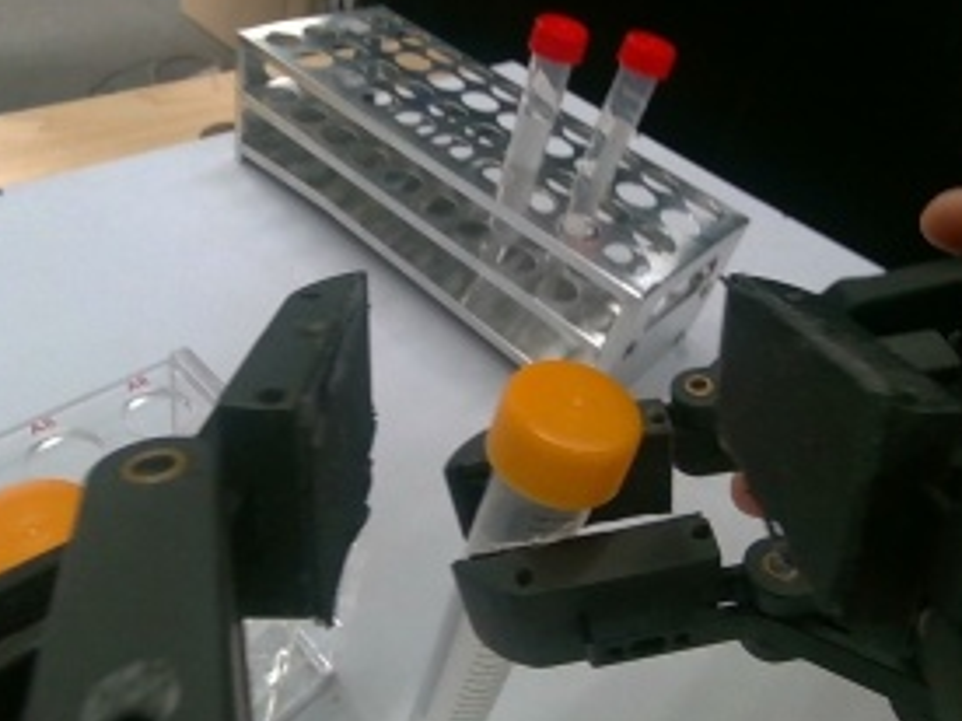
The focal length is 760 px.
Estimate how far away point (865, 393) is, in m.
0.073
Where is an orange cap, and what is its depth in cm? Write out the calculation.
Location: (564, 435)
Opposite edges: (499, 410), (631, 458)
Apparent size = sqrt((631 - 499)^2 + (458 - 410)^2) = 140 px
Real size ≈ 2.0 cm
Distance = focal length * real size / apparent size = 760 * 2.0 / 140 = 10.9 cm
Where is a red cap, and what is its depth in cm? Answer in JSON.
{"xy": [557, 33], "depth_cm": 29.1}
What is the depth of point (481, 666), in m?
0.135
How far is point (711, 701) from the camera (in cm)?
24.4
